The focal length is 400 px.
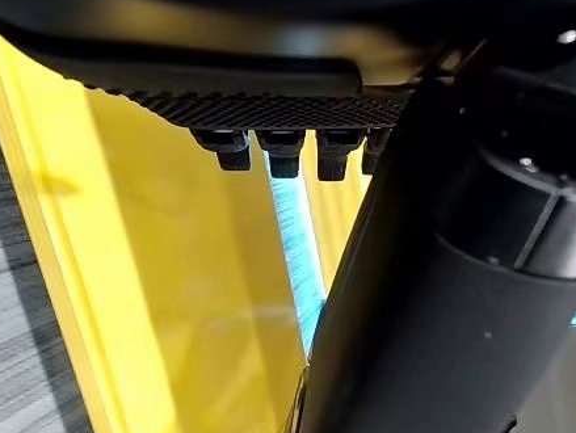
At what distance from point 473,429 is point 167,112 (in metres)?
0.086

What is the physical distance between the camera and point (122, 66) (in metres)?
0.063

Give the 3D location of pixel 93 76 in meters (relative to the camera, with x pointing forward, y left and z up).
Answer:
(0.066, 0.031, 0.023)

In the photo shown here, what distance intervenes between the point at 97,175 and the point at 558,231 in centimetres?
55.9

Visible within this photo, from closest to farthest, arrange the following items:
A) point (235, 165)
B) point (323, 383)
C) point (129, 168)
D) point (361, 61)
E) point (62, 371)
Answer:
point (361, 61), point (323, 383), point (235, 165), point (129, 168), point (62, 371)

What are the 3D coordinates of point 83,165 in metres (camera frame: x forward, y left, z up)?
(0.517, 0.256, 0.065)

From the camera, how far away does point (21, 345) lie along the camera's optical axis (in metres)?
0.632

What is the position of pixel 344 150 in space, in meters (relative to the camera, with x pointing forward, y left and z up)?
(0.136, -0.020, 0.023)

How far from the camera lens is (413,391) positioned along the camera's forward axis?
0.070 meters

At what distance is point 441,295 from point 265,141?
9.5cm

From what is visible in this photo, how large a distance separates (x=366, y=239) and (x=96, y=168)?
0.533m

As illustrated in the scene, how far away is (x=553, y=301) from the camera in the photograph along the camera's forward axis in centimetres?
5.5

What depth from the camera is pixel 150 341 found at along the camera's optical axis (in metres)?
0.581

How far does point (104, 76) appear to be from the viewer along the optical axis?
66mm

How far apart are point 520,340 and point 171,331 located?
0.611 meters

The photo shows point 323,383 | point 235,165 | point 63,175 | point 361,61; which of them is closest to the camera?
point 361,61

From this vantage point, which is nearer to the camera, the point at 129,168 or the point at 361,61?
the point at 361,61

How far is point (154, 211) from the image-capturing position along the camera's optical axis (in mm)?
601

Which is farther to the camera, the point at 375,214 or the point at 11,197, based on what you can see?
the point at 11,197

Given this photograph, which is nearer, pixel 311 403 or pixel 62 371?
pixel 311 403

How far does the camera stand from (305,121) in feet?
0.299

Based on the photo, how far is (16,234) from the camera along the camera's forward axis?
0.635 metres

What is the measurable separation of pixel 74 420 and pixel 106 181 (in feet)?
1.377
